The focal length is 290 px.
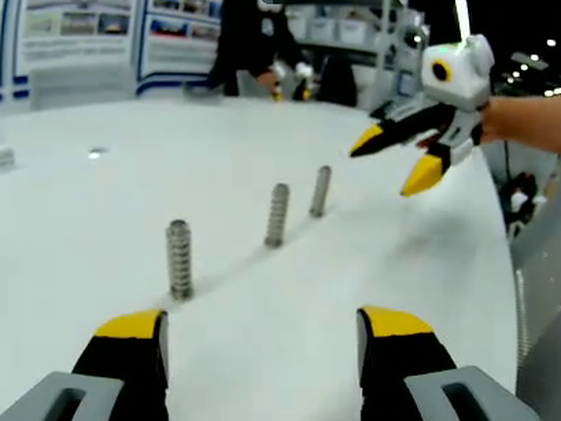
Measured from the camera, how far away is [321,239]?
28.9 cm

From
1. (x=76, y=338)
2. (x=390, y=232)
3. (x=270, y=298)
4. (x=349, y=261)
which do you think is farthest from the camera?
(x=390, y=232)

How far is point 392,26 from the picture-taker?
7.920 feet

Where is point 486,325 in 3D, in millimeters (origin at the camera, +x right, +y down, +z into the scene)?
(174, 102, 187)

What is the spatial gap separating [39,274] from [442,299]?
32.8 centimetres

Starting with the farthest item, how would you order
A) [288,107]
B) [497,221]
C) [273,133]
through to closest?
[288,107], [273,133], [497,221]

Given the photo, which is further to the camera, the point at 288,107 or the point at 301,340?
the point at 288,107

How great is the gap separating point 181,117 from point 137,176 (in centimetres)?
45.0

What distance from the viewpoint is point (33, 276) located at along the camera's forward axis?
0.160 m

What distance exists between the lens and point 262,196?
0.359 m

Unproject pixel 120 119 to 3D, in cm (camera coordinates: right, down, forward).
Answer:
(-41.4, -22.7, 64.3)

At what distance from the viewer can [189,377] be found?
13.6 centimetres

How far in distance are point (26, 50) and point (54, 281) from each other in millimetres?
2023

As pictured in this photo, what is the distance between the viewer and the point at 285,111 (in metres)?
1.088

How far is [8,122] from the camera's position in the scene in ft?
1.655

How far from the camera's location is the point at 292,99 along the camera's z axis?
60.02 inches

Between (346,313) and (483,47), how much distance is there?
0.952 ft

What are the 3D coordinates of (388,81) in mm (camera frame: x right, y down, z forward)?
(1105, -1243, 2552)

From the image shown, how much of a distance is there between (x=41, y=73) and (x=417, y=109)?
104.9 centimetres

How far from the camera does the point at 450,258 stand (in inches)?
10.95

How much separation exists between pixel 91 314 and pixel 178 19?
98.90 inches

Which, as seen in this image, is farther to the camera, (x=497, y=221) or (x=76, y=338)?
(x=497, y=221)

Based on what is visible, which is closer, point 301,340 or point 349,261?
point 301,340
